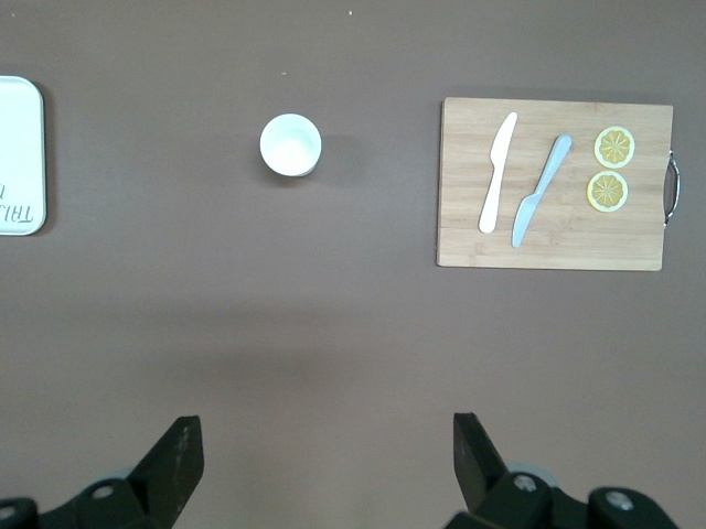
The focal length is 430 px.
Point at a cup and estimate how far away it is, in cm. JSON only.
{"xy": [290, 140], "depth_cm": 55.8}
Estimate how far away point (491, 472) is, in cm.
11.3
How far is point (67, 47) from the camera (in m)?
0.596
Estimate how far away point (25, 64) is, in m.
0.597
